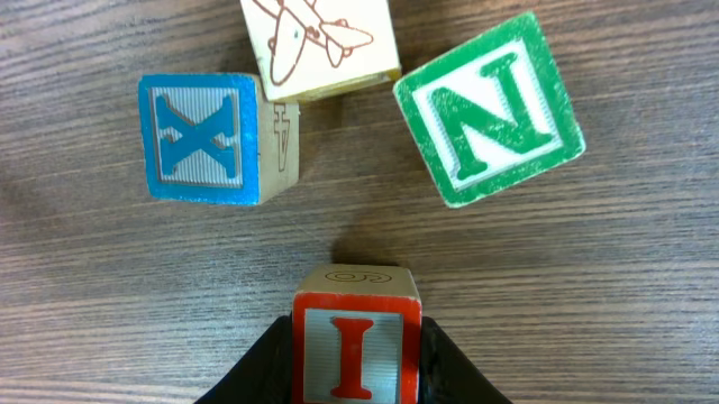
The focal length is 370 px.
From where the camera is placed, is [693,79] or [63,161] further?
[63,161]

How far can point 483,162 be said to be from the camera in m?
0.07

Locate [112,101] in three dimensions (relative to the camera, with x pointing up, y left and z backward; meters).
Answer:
(0.033, 0.080, -0.119)

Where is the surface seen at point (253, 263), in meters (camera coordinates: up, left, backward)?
(-0.021, 0.035, -0.124)

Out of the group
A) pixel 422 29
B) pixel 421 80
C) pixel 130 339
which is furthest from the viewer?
pixel 130 339

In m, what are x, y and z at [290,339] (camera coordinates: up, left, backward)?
(-0.032, 0.015, -0.085)

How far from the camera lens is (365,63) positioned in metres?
0.07

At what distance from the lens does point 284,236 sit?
11.9 centimetres

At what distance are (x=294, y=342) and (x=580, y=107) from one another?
9.5cm

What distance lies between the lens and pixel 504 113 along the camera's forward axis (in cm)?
7.2

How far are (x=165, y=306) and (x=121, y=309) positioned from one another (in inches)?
0.76

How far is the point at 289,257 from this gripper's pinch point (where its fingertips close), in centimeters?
3.8

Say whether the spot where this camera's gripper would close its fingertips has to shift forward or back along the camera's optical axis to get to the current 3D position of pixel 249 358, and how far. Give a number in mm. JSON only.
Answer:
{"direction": "back", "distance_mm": 25}

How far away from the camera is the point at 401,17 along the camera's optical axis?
9.8 centimetres

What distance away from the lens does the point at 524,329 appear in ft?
0.37

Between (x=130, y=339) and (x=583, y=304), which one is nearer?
(x=583, y=304)

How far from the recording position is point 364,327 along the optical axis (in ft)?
0.27

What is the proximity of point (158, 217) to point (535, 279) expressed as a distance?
12.5 cm

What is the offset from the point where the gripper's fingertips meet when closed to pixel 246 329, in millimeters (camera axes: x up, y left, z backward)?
(-11, 39, -36)

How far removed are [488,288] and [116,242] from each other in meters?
0.13

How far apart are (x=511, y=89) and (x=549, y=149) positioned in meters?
0.01

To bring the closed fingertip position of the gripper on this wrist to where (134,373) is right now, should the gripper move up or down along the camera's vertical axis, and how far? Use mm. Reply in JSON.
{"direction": "down", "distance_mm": 34}

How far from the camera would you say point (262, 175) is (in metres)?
0.09

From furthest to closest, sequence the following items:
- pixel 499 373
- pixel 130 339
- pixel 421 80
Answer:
pixel 130 339 > pixel 499 373 > pixel 421 80

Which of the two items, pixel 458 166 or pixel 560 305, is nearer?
pixel 458 166

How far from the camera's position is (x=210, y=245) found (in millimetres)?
125

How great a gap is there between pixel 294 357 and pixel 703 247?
0.11 metres
